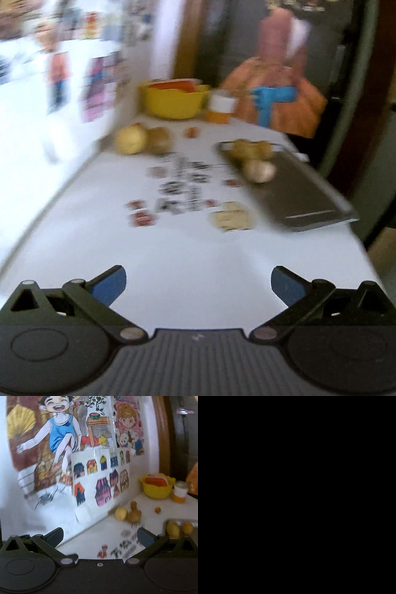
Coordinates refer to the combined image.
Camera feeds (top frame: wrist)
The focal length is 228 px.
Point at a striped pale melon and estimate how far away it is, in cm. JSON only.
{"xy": [259, 172], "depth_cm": 38.5}
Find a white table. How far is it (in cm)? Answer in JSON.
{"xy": [190, 254], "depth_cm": 25.6}
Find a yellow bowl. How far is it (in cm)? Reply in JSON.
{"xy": [174, 101], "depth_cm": 55.1}
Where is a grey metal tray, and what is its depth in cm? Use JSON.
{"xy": [304, 199], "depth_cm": 39.1}
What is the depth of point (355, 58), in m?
0.798
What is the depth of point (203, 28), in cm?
71.8
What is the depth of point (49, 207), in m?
0.264
